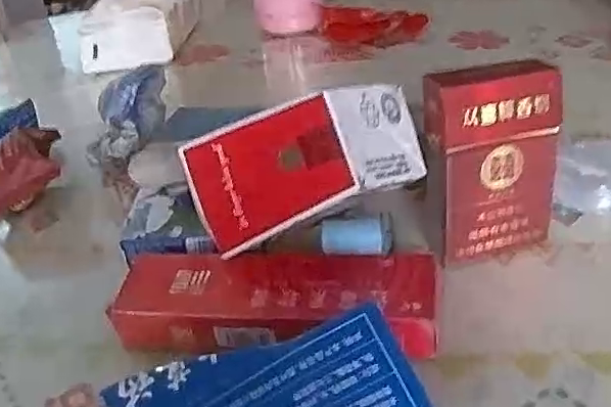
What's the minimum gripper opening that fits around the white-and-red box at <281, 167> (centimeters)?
Approximately 4.4 cm.
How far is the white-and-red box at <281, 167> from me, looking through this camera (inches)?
Approximately 9.4 in.
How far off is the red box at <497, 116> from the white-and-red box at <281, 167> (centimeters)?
Approximately 8.8 cm.
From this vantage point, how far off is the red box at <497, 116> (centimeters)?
Approximately 23.7 cm.
